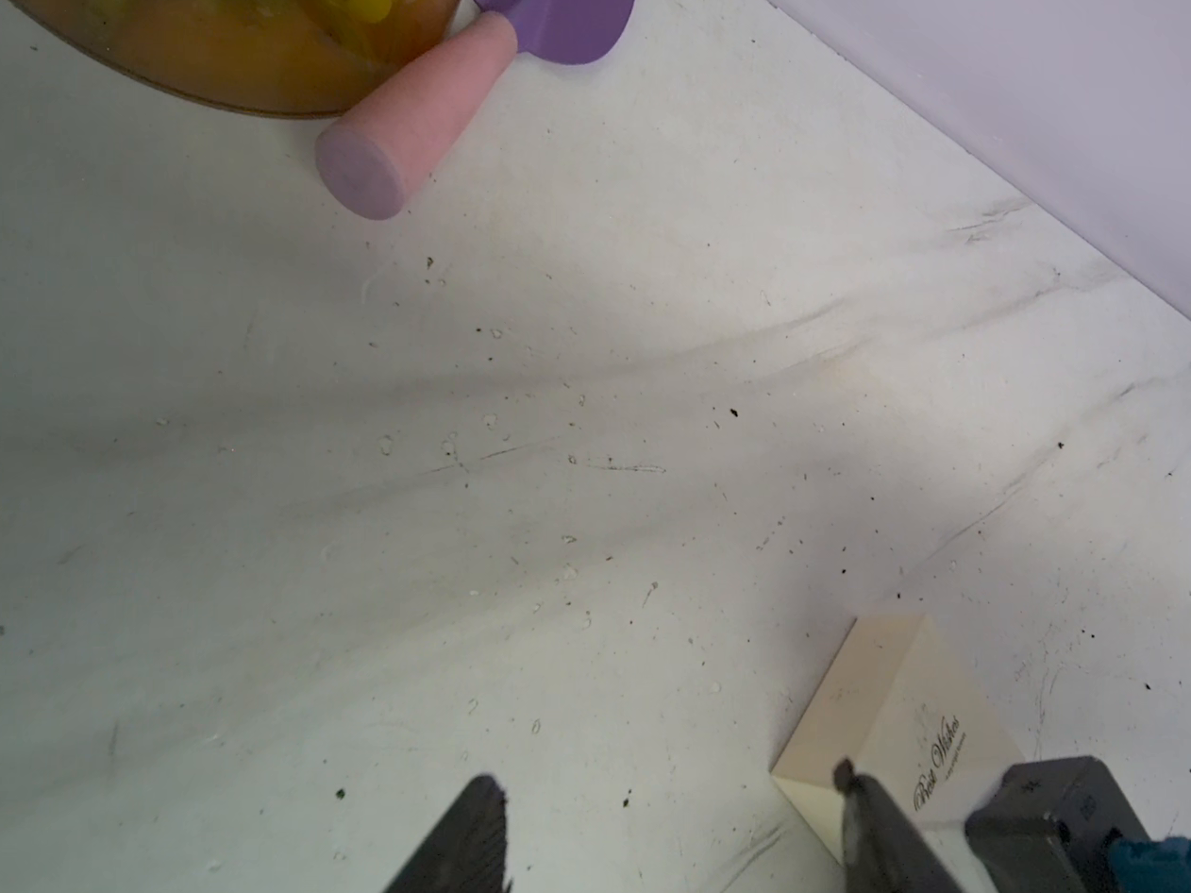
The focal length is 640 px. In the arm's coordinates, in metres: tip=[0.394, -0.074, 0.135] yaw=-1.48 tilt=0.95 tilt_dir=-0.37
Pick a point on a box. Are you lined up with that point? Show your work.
Box: pixel (900, 713)
Spot straight below the gripper: (473, 757)
Offset right in the image ≈ 0.145 m
Offset up in the image ≈ 0.011 m
Image right, in the arm's axes = (cos(yaw), sin(yaw)) = (cos(-1.48), sin(-1.48)) = (0.091, -0.996)
Image up, in the arm's axes = (-sin(yaw), cos(yaw)) = (0.996, 0.091)
Move = offset right · image right + offset up · image up = 0.145 · (0.091, -0.996) + 0.011 · (0.996, 0.091) = (0.024, -0.143) m
Goal = tip + move = (0.394, -0.074) + (0.024, -0.143) = (0.418, -0.217) m
Length of the move = √(0.024² + (-0.143)²) = 0.145 m
Lined up (within 0.02 m)? 0.145 ≥ 0.02, so no
